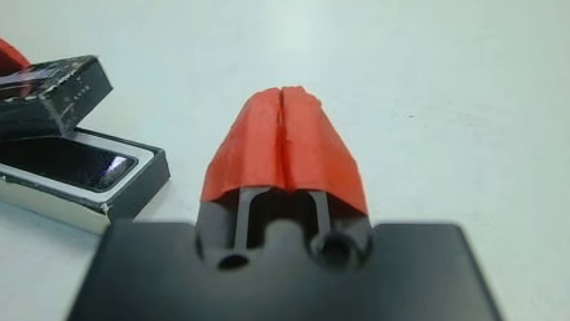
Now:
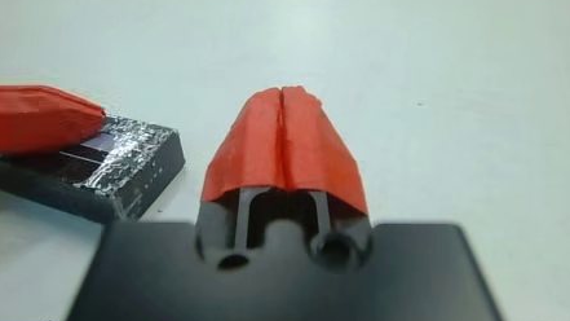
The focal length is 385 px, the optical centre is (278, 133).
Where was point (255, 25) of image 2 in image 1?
[249, 31]
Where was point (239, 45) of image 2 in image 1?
[233, 52]
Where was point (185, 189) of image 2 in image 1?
[172, 200]
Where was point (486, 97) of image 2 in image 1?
[478, 108]
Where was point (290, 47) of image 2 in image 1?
[284, 54]
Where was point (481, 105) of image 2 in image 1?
[473, 116]
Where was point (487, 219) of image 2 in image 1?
[478, 233]
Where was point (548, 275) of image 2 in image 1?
[537, 290]
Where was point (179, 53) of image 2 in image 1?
[172, 59]
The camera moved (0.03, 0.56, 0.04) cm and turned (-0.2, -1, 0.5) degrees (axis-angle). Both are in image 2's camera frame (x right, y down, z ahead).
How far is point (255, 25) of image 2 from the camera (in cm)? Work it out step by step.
In image 1: (249, 31)
Lens distortion: small
Without the rotation = (249, 31) rotated by (0.2, 1, -0.5) degrees = (255, 30)
Shift in y = 30 - 25 = 5 px, too small to triangulate
Estimated depth ≈ 41.2 cm
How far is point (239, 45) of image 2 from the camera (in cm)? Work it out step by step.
In image 1: (233, 52)
Lens distortion: small
Without the rotation = (233, 52) rotated by (0.2, 1, -0.5) degrees = (239, 51)
Shift in y = 51 - 45 = 6 px, too small to triangulate
Estimated depth ≈ 36.7 cm
